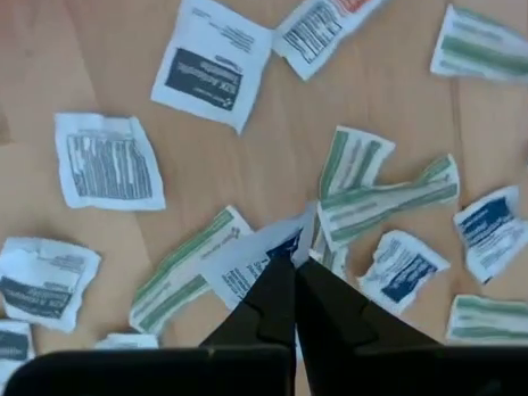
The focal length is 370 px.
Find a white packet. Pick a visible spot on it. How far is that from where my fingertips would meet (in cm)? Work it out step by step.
Where the fingertips would meet: pixel (289, 267), depth ≈ 11.0 cm
White packet: pixel (219, 49), depth ≈ 18.2 cm
Ahead = object depth - fingertip depth = 18.2 - 11.0 = 7.2 cm
Right of the fingertips ≈ -2.8 cm
Down from the fingertips ≈ -9.5 cm
Straight-line distance = √(ahead² + right² + down²) = √(7.2² + (-2.8)² + (-9.5)²) = 12.2 cm
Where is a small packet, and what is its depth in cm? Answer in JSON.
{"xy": [43, 272], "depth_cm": 19.8}
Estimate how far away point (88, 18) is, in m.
0.175
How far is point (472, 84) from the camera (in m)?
0.201
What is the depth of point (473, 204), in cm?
22.0
